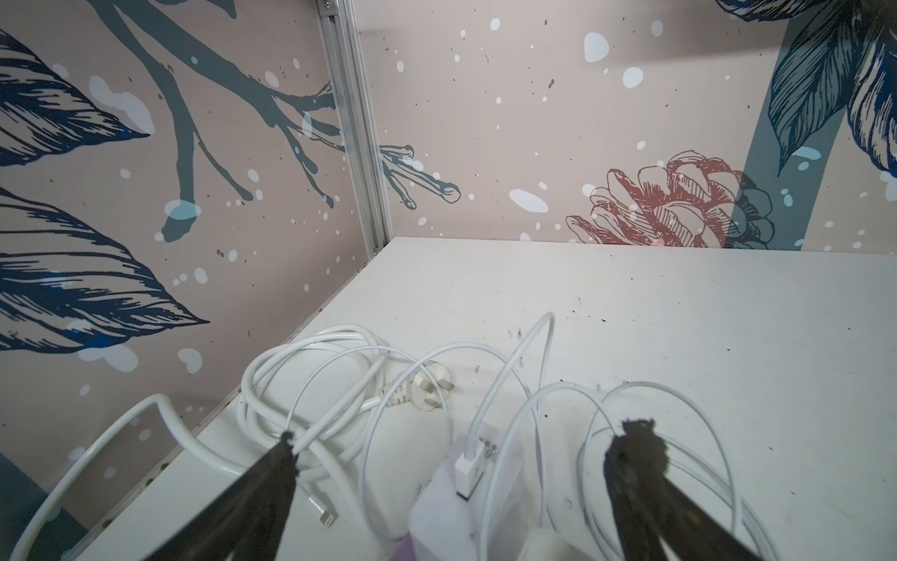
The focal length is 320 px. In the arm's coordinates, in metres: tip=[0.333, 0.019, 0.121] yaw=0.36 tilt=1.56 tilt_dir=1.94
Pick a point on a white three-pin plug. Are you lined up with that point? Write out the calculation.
White three-pin plug: pixel (430, 389)
Going straight down, the gripper lands at: (455, 551)
Gap right in the picture ≈ -0.019 m
Gap up in the picture ≈ 0.133 m
Picture right, in the arm's axes = (cos(yaw), sin(yaw)) = (cos(0.36), sin(0.36)) = (0.936, 0.352)
Picture up, in the arm's axes = (-sin(yaw), cos(yaw)) = (-0.352, 0.936)
Move = gap right × picture right + gap up × picture up = -0.019 × (0.936, 0.352) + 0.133 × (-0.352, 0.936) = (-0.065, 0.118) m
Goal = tip + move = (0.333, 0.019) + (-0.065, 0.118) = (0.268, 0.137) m
Distance to move = √((-0.065)² + 0.118²) = 0.135 m
Lined up (within 0.02 m)? 0.135 ≥ 0.02, so no
